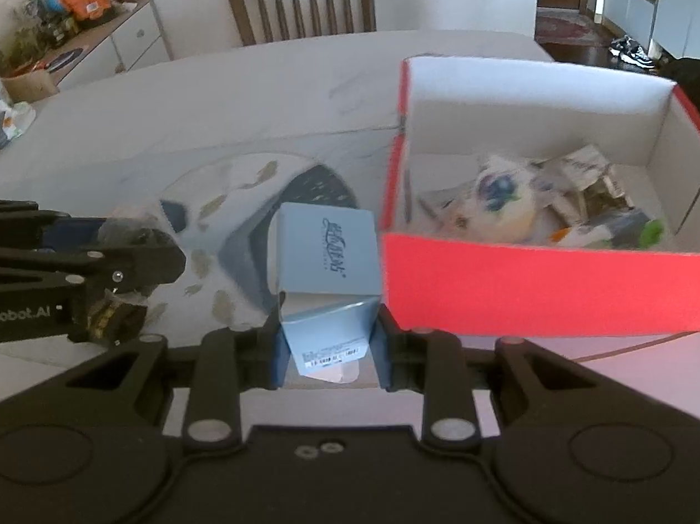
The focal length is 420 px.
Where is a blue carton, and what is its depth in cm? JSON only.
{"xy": [328, 250], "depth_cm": 11.1}
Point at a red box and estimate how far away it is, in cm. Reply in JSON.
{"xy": [463, 107], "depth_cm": 37.2}
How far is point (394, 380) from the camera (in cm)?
9.8
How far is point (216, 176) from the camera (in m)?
0.451
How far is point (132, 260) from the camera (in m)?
0.151
